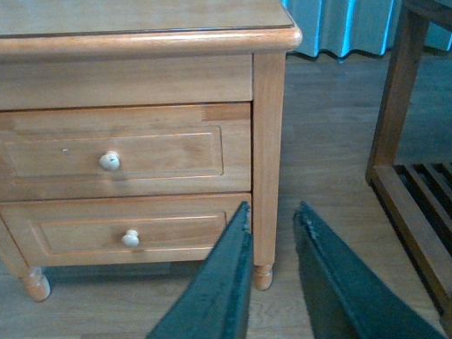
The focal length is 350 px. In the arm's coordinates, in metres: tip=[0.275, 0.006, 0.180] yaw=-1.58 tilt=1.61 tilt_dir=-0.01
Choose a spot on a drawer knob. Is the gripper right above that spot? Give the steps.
Drawer knob: at (109, 161)
Where the gripper would land: below the image
Error right in the image ≈ -0.180 m
Error up in the image ≈ 0.297 m
Image right, in the arm's axes = (cos(yaw), sin(yaw)) = (cos(-1.58), sin(-1.58)) = (-0.009, -1.000)
Image up, in the arm's axes = (-sin(yaw), cos(yaw)) = (1.000, -0.009)
Move = error right * image right + error up * image up = -0.180 * (-0.009, -1.000) + 0.297 * (1.000, -0.009) = (0.299, 0.177) m
Target = tip + move = (0.275, 0.006) + (0.299, 0.177) = (0.574, 0.183) m
Distance to move = sqrt(0.299^2 + 0.177^2) = 0.347 m
Lined up (within 0.02 m)? 0.347 >= 0.02, so no
